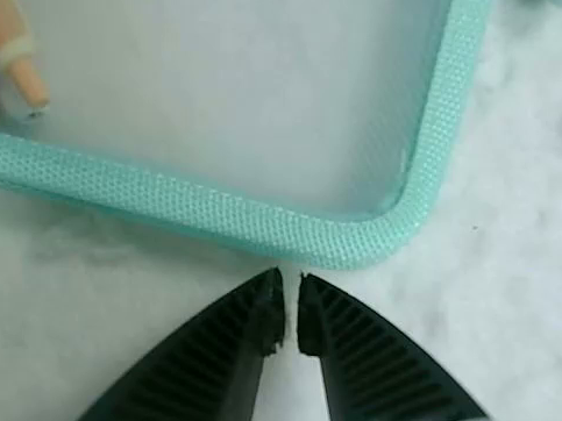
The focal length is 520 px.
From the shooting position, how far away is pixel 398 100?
0.167 meters

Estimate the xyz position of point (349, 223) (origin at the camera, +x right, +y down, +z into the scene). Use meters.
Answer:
(0.019, 0.004, 0.143)

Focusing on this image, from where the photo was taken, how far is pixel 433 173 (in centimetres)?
14.7

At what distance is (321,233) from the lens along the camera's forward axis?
14.2 cm

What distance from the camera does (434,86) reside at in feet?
0.488

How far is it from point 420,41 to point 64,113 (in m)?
0.110

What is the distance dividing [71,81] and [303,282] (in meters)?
0.087

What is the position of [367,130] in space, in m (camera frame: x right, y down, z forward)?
(0.027, -0.025, 0.164)

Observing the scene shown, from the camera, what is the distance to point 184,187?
0.138 m

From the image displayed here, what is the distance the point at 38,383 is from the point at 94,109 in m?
0.078

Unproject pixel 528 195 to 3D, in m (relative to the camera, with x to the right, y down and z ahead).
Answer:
(0.083, -0.005, 0.170)

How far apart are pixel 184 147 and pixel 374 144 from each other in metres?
0.058

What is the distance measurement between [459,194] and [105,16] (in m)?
0.121

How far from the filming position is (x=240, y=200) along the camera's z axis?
0.140 metres

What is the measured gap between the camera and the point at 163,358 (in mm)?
103

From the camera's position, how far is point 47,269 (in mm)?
151

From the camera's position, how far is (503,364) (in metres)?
0.164

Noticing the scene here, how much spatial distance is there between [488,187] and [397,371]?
93 mm
